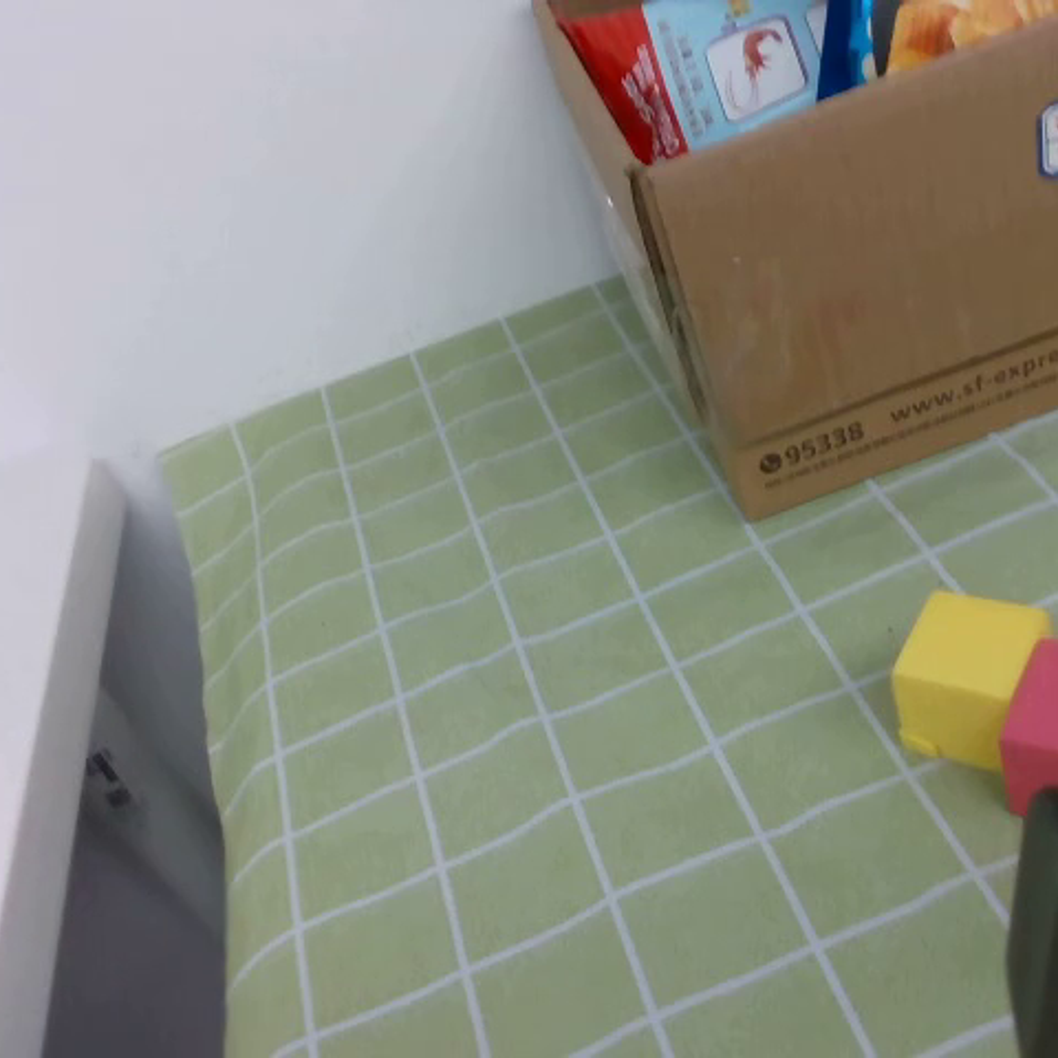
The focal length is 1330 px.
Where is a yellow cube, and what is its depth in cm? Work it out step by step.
Position in the image: (959, 671)
Edges: (933, 755), (991, 600)
Size in the image = √((991 − 933)² + (755 − 600)²) = 165 px
True size ≈ 5.0 cm
Depth = focal length × true size / size in the image = 1330 × 5.0 / 165 = 40.3 cm
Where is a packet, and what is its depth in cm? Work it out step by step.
Position in the image: (688, 76)
Edges: (595, 87), (819, 62)
Size in the image = √((819 − 595)² + (87 − 62)²) = 225 px
True size ≈ 8.2 cm
Depth = focal length × true size / size in the image = 1330 × 8.2 / 225 = 48.5 cm
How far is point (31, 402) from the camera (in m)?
0.658
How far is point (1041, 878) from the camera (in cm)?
10.5
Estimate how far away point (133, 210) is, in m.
0.605
